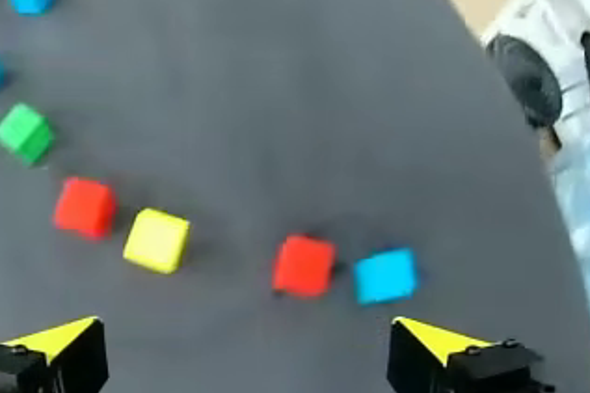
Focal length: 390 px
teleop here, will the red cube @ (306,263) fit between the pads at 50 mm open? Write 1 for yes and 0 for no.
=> 1
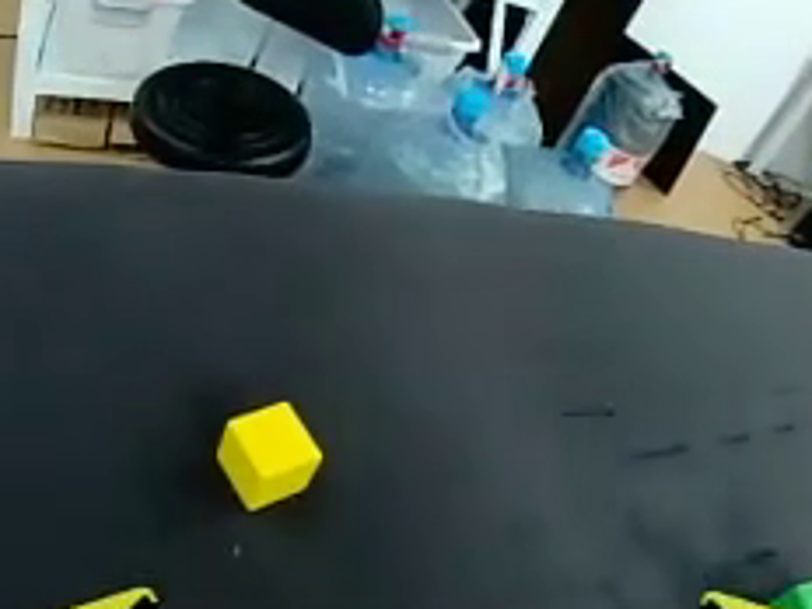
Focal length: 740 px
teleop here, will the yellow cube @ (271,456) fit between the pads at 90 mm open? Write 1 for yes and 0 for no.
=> 1
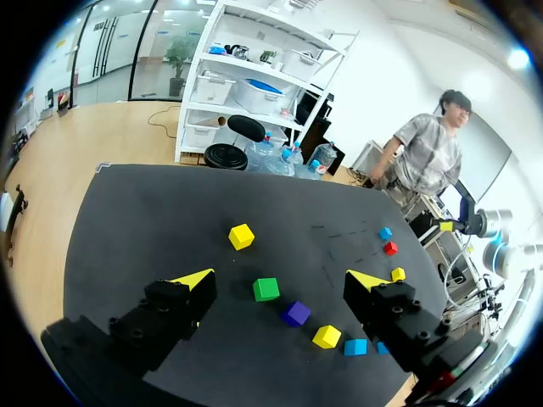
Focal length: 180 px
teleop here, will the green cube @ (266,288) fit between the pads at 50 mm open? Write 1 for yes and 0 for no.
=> 1
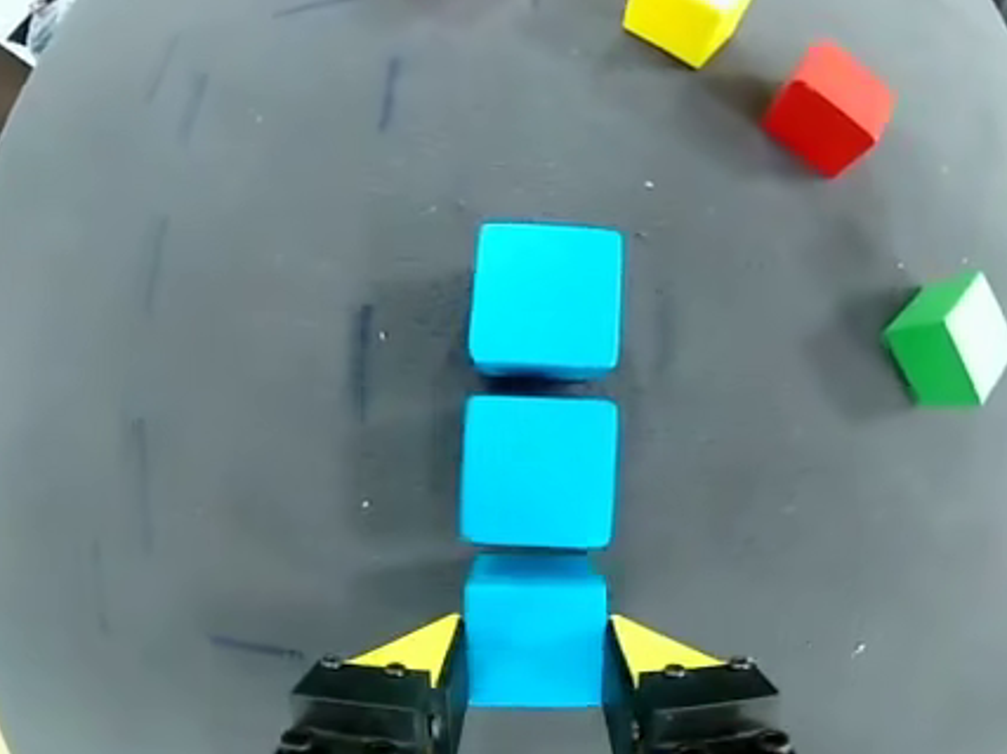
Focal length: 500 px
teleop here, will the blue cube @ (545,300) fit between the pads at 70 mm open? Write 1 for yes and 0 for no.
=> 1
